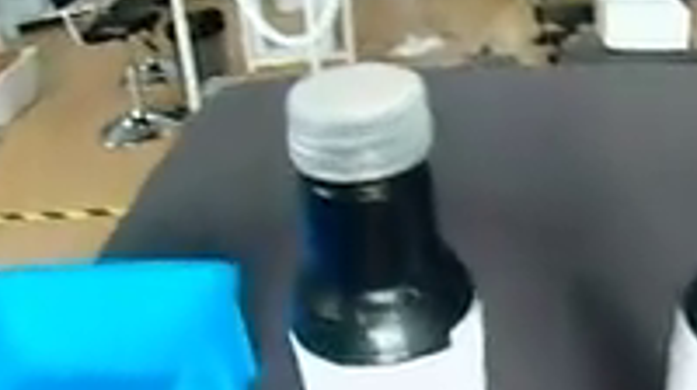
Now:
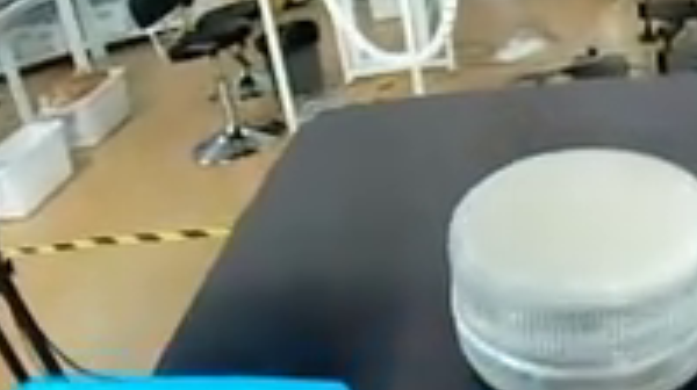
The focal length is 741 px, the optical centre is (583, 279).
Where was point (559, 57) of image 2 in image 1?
[454, 55]
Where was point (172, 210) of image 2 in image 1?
[77, 189]
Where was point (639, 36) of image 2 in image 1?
[533, 39]
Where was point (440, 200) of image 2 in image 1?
hidden
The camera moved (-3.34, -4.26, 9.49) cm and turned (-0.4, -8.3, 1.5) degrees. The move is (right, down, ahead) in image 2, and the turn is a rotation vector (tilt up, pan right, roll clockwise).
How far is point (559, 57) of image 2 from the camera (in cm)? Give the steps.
Match in image 1: (454, 55)
Lens distortion: too large to triangulate
Depth by eye ≈ 284.9 cm
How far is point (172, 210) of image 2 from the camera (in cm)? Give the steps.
Match in image 1: (77, 189)
Lens distortion: too large to triangulate
Depth by eye ≈ 206.0 cm
